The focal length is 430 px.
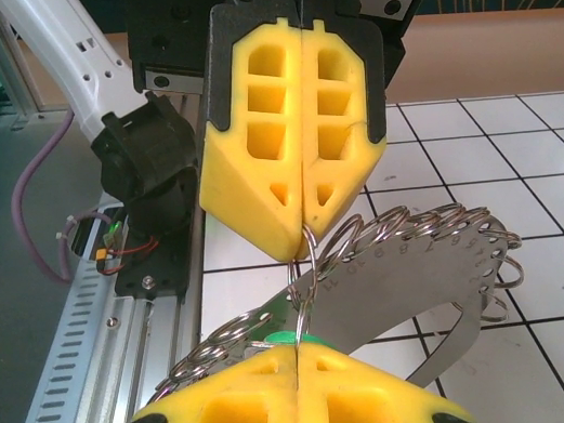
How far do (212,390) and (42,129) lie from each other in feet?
2.333

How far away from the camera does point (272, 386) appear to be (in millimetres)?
72

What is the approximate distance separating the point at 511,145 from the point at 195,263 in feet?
1.503

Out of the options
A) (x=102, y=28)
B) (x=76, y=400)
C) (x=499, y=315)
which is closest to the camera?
(x=76, y=400)

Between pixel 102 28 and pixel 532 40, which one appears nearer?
pixel 102 28

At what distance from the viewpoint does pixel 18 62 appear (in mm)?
648

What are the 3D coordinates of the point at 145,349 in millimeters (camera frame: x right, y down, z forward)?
(-124, 126, 389)

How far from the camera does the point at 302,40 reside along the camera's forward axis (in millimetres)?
123

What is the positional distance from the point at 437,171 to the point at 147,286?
1.252ft

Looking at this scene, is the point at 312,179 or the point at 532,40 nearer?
the point at 312,179

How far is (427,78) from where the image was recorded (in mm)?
729

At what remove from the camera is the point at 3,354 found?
0.385 m

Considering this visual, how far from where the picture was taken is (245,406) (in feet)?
0.235

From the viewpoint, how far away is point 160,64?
6.22 inches

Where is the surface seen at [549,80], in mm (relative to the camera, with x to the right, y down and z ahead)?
(482, -236, 758)

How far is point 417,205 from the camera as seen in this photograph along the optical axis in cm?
50.8

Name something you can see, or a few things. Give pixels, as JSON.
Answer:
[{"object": "curved numbered metal strip", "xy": [418, 282]}, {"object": "key", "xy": [286, 338]}]

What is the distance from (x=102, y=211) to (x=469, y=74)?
63.0 centimetres
